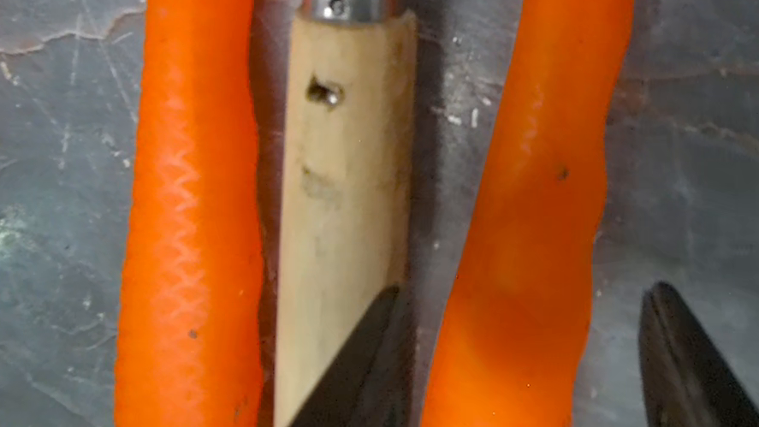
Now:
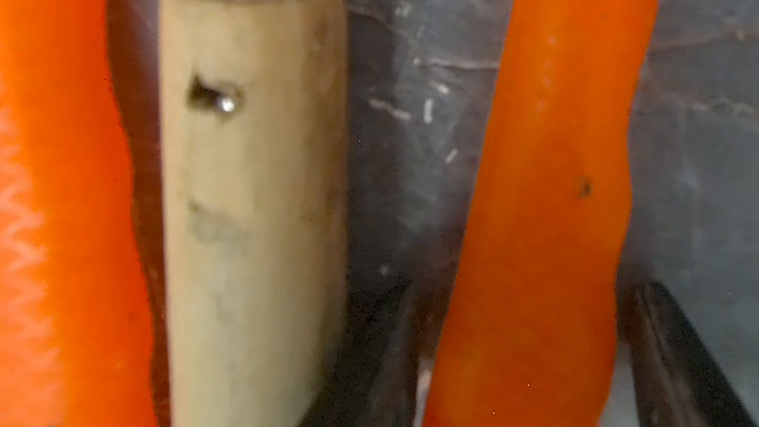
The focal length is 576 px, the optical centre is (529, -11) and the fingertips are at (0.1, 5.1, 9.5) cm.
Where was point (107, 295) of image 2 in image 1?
[236, 238]
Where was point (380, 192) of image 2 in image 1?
[435, 179]
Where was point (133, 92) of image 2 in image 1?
[261, 90]
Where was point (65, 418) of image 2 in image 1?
[203, 326]
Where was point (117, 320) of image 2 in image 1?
[241, 258]
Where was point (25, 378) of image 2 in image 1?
[179, 292]
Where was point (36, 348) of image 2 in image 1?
[188, 270]
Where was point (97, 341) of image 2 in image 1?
[228, 272]
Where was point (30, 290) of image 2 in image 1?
[188, 226]
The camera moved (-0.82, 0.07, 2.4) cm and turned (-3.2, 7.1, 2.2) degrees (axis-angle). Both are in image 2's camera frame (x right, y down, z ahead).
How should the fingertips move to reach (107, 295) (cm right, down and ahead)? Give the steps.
In image 1: (236, 238)
Lens distortion: small
Without the rotation = (236, 238) rotated by (3.2, -7.1, -2.2) degrees = (158, 230)
Disparity in y = 230 - 295 = -65 px
Pixels from centre = 230 - (-11) = 241 px
Depth = (focal length × move down - pixels from centre × move ahead) / disparity = (576 × 0.07 - 241 × 2.4) / (-65) = (40.32 - 578.4) / (-65) = -538.08 / (-65) = 8.3 cm
Right of the camera ≈ -6.1 cm
Down from the camera ≈ 4.1 cm
Offset = (right, down, depth) - fingertips = (-6.1, 4.1, 8.3) - (0.1, 5.1, 9.5) = (-6.2, -1.0, -1.2) cm
Between the fingers? no
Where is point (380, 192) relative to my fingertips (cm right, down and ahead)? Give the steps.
In image 1: (435, 179)
Lens distortion: small
Without the rotation = (435, 179) rotated by (3.2, -7.1, -2.2) degrees = (369, 153)
Disparity in y = 153 - 192 = -39 px
Pixels from centre = 153 - (-11) = 164 px
Depth = (focal length × move down - pixels from centre × move ahead) / disparity = (576 × 0.07 - 164 × 2.4) / (-39) = (40.32 - 393.6) / (-39) = -353.28 / (-39) = 9.1 cm
Right of the camera ≈ -2.4 cm
Down from the camera ≈ 3.0 cm
Offset = (right, down, depth) - fingertips = (-2.4, 3.0, 9.1) - (0.1, 5.1, 9.5) = (-2.5, -2.1, -0.4) cm
Between the fingers? no
